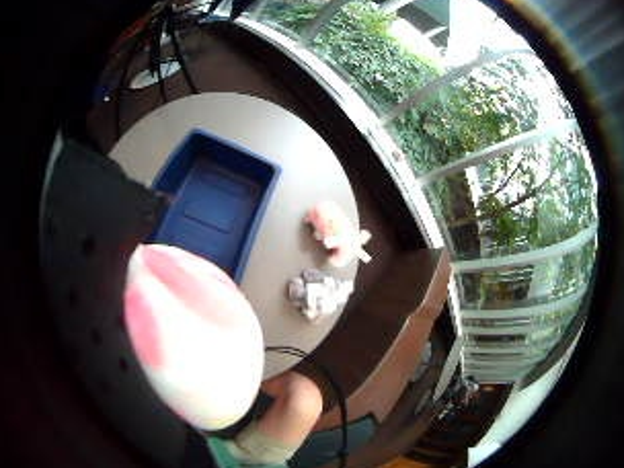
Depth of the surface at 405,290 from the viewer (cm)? Around 88.1 centimetres.
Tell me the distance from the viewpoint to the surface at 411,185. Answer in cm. Around 119.3 centimetres.
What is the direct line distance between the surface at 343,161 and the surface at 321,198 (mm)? Around 936 millimetres.
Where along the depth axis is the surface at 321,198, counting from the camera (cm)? Around 50.0 centimetres.
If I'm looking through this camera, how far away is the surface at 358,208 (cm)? Around 119.7 centimetres.
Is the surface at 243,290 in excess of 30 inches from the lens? No.
